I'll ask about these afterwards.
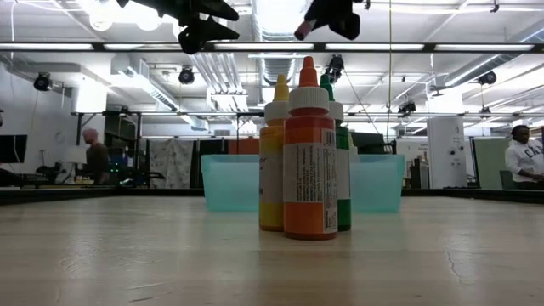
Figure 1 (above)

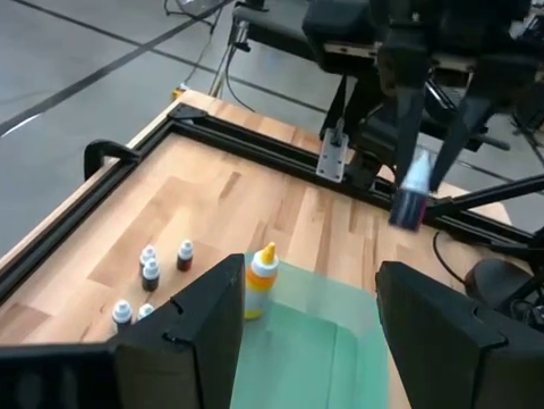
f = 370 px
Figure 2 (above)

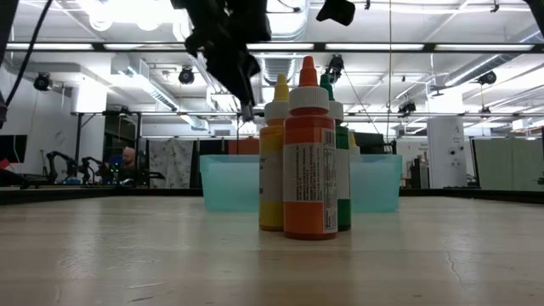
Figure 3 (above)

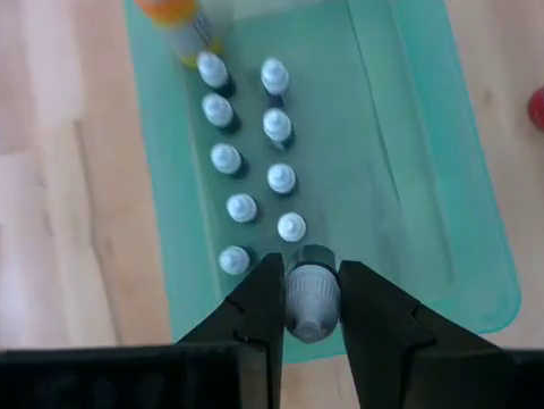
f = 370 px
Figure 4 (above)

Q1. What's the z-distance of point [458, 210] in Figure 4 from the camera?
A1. 251 mm

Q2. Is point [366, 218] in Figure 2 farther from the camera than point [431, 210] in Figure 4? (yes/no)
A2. yes

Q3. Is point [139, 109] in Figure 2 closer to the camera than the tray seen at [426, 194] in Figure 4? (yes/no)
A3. no

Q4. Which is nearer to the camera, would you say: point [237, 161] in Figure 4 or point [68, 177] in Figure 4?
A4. point [237, 161] in Figure 4

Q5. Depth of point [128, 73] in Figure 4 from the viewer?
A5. 298 mm

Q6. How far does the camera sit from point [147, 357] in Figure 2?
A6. 42 mm

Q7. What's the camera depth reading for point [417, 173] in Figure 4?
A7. 258 mm

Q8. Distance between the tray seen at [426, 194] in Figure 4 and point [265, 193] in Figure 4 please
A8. 115 mm

